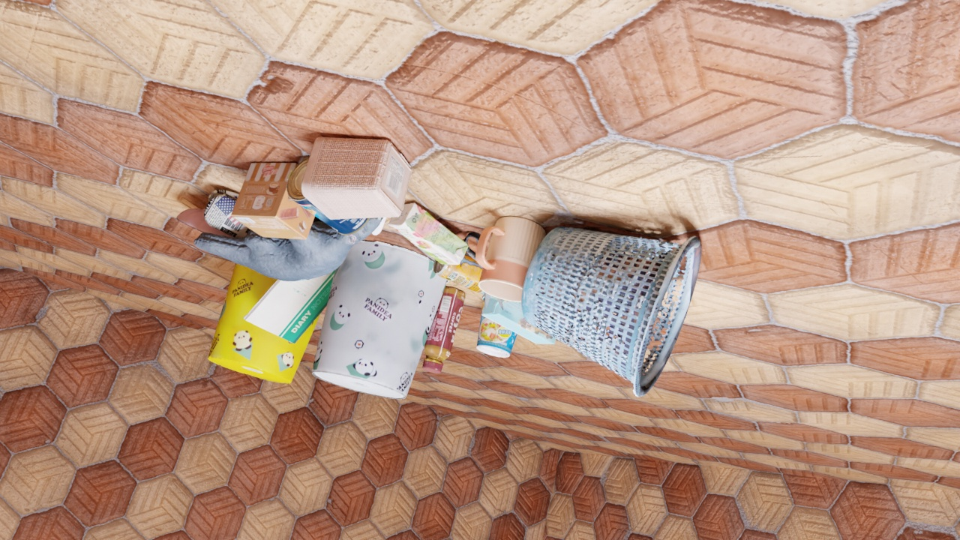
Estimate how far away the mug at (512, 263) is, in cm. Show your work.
Edges: (518, 216), (489, 295)
True span: about 12.3 cm
Span in the image = sqrt((518 - 489)^2 + (295 - 216)^2) = 84 px
Focal length: about 690 px
Distance from the camera = focal length * true span / span in the image = 690 * 12.3 / 84 = 101.0 cm
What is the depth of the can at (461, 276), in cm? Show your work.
Edges: (434, 268), (481, 268)
True span: about 8.2 cm
Span in the image = 481 - 434 = 47 px
Distance from the camera = focal length * true span / span in the image = 690 * 8.2 / 47 = 120.4 cm
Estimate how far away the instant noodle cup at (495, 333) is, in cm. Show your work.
Edges: (478, 332), (513, 344)
True span: about 7.7 cm
Span in the image = sqrt((513 - 478)^2 + (344 - 332)^2) = 37 px
Distance from the camera = focal length * true span / span in the image = 690 * 7.7 / 37 = 143.6 cm
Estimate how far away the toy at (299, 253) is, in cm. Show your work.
Edges: (194, 240), (381, 221)
True span: about 31.7 cm
Span in the image = sqrt((381 - 194)^2 + (240 - 221)^2) = 188 px
Distance from the camera = focal length * true span / span in the image = 690 * 31.7 / 188 = 116.3 cm
